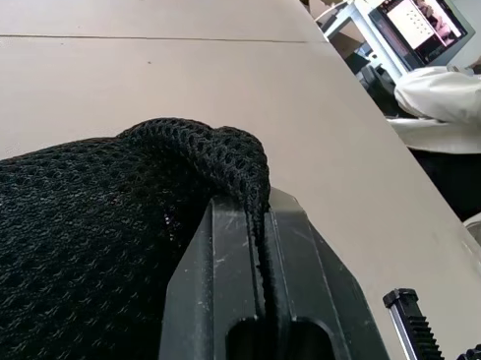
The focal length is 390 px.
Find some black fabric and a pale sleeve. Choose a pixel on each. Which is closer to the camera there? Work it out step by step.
Black fabric: at (37, 258), depth: about 8.0 cm
Pale sleeve: at (444, 95), depth: about 89.6 cm
Depths: 8.0 < 89.6
Closer to the camera: black fabric
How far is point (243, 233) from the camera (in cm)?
6.8
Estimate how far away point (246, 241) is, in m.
0.067
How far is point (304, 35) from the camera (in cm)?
51.1
